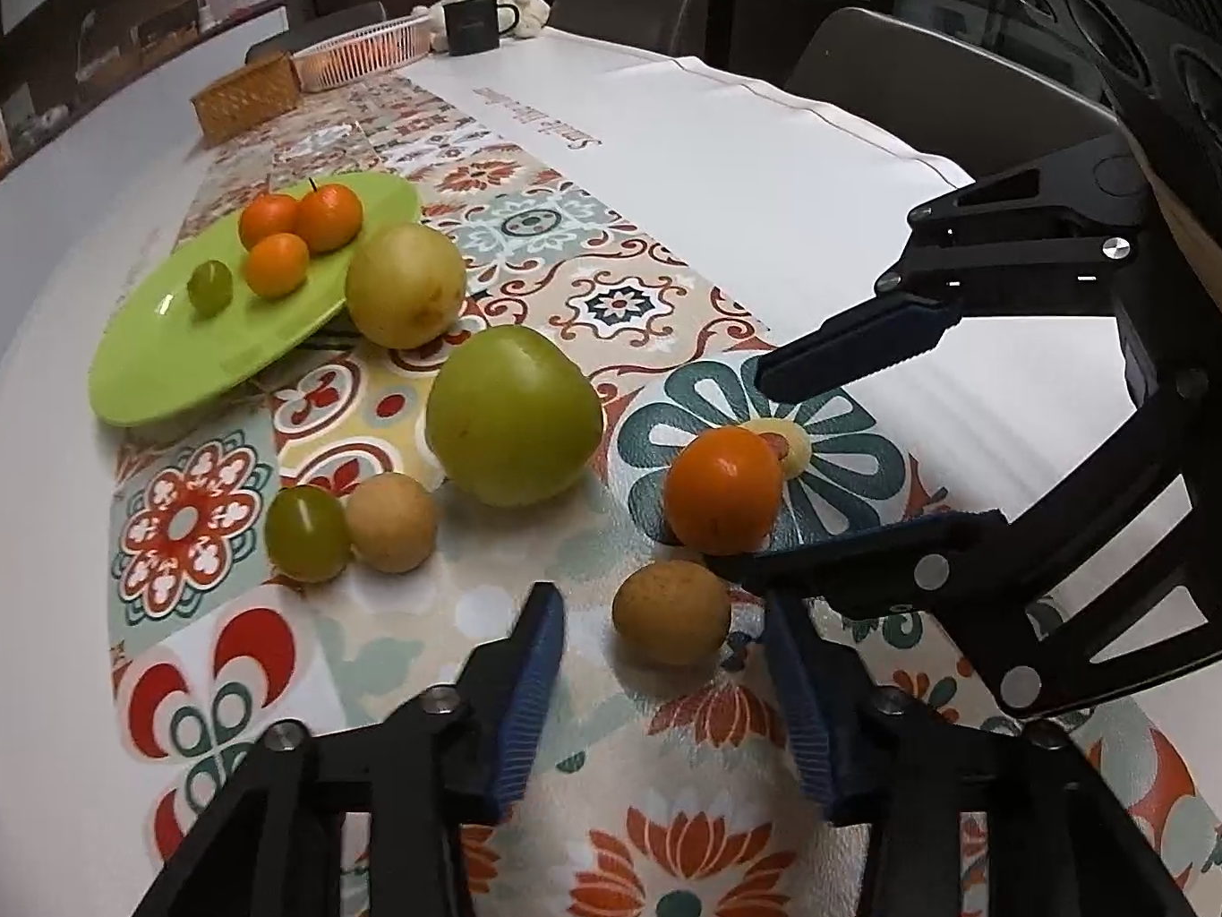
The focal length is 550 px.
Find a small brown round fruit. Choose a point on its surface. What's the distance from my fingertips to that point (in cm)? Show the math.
Where the fingertips would meet: pixel (662, 601), depth: about 13.1 cm
Small brown round fruit: pixel (671, 606), depth: about 12.0 cm
Ahead = object depth - fingertip depth = 12.0 - 13.1 = -1.1 cm
Right of the fingertips: about 0.2 cm
Down from the fingertips: about -0.2 cm
Total distance = sqrt(ahead^2 + right^2 + down^2) = sqrt((-1.1)^2 + 0.2^2 + (-0.2)^2) = 1.1 cm
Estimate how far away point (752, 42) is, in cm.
161.4
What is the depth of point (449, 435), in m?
0.132
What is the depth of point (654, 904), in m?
0.095
